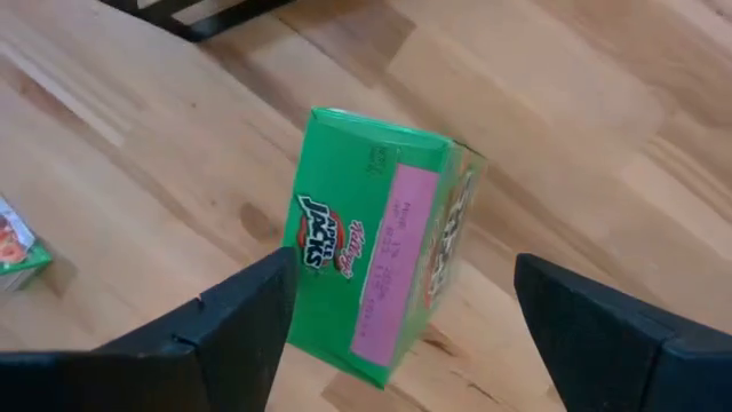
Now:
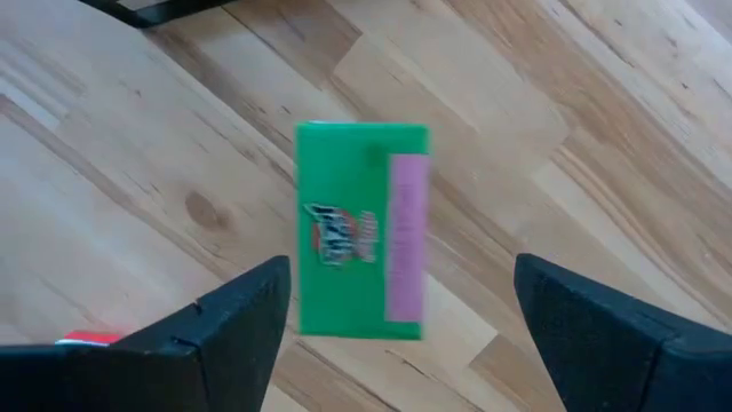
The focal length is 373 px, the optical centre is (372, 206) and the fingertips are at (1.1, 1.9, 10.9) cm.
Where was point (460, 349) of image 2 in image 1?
[538, 374]
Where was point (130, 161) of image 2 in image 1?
[188, 174]
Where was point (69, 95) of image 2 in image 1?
[132, 112]
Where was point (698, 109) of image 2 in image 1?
out of view
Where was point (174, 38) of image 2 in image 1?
[227, 49]
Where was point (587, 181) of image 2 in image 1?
[690, 174]
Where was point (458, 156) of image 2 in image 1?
[528, 156]
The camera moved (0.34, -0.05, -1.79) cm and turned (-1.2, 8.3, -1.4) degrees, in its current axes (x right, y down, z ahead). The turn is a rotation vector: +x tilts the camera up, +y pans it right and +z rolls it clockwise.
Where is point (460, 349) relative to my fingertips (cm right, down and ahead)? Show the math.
Same point in image 1: (538, 374)
Lens distortion: small, but there's too little parallax to triangulate reliably
Estimated depth ≈ 25.1 cm
Right of the camera = (x - centre x) × depth / focal length = (460 - 372) × 25.1 / 373 = 5.9 cm
Down from the camera = (y - centre y) × depth / focal length = (349 - 206) × 25.1 / 373 = 9.6 cm
Offset = (right, down, depth) - fingertips = (5.9, 9.6, 25.1) - (1.1, 1.9, 10.9) = (4.8, 7.7, 14.2) cm
Would the fingertips close on that exact spot? no
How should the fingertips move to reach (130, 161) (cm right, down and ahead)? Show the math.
Same point in image 1: (188, 174)
Lens distortion: small
Corrected for the turn = (188, 174) rotated by (1.2, -8.3, 1.4) degrees = (116, 157)
Disparity in x = 116 - 130 = -14 px
Pixels from centre = 116 - 372 = -256 px
Depth = (focal length × move right - pixels from centre × move ahead) / disparity = (373 × 0.34 - (-256) × (-1.79)) / (-14) = (126.82 - 458.24) / (-14) = -331.42 / (-14) = 23.7 cm
Right of the camera ≈ -15.6 cm
Down from the camera ≈ -2.8 cm
Offset = (right, down, depth) - fingertips = (-15.6, -2.8, 23.7) - (1.1, 1.9, 10.9) = (-16.7, -4.7, 12.8) cm
Would the fingertips close on that exact spot? no
